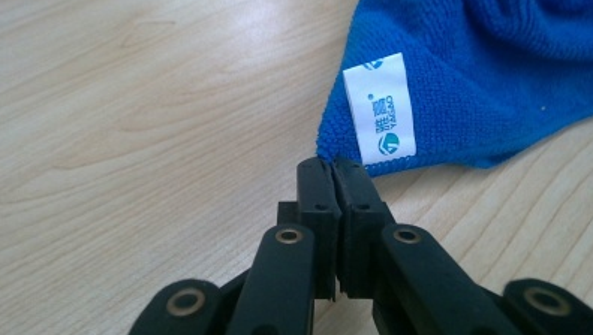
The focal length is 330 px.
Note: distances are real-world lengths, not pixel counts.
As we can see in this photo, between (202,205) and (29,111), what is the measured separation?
0.098 meters

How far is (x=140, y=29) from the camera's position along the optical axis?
17.7 centimetres

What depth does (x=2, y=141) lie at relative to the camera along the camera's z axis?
5.46 inches

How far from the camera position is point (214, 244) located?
11.9 centimetres

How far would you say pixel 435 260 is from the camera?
0.063m

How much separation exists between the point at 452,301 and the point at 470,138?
92 millimetres

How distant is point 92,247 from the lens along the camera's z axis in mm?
117

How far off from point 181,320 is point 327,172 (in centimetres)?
6.1

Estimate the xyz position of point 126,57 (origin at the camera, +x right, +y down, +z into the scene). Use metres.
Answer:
(-0.088, -0.057, 0.166)

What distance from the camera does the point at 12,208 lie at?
0.406 feet

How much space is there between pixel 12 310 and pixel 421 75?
167 mm

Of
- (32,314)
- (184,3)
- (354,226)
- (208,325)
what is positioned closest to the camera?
(208,325)

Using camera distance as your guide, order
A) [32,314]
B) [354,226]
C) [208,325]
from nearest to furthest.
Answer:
[208,325]
[354,226]
[32,314]

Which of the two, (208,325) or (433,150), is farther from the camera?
(433,150)

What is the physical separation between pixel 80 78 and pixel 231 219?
0.109 m

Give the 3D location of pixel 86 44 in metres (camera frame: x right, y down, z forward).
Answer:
(-0.112, -0.066, 0.170)

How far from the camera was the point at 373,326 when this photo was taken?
10.7cm

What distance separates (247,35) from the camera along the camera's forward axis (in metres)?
0.175

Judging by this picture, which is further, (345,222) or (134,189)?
(134,189)

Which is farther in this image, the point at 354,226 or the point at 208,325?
the point at 354,226

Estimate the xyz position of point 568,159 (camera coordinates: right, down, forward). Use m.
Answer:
(0.117, -0.004, 0.140)

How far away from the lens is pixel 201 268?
4.50 inches

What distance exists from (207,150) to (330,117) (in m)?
0.056
